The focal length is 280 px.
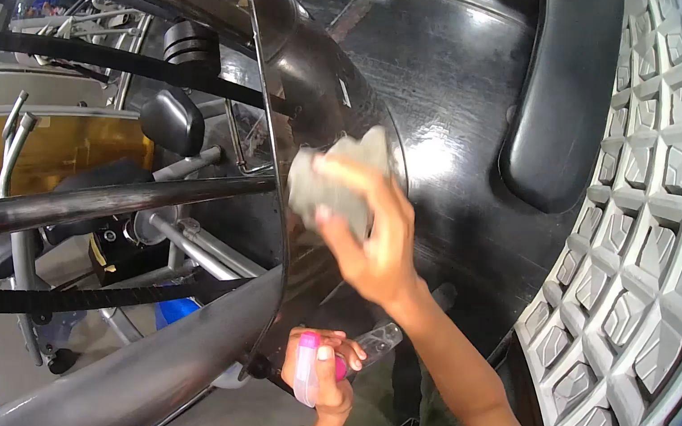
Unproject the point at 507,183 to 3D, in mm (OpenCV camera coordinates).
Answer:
(380, -63, 539)

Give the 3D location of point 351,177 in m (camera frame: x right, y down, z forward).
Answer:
(0.007, -0.023, 0.179)

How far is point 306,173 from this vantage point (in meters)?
0.17

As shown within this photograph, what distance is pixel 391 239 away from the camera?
7.99 inches

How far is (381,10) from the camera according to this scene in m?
0.90

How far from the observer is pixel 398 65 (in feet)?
3.05

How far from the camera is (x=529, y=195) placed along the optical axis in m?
0.51

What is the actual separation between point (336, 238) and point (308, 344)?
106mm

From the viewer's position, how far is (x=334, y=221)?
0.19m

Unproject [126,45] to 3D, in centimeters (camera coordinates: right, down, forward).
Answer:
(-164.8, -131.8, 135.2)

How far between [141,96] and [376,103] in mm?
1704

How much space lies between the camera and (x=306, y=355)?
0.737 feet

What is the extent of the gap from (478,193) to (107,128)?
2.31 metres

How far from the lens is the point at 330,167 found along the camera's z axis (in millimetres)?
178

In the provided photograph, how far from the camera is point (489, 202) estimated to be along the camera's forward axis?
896 mm
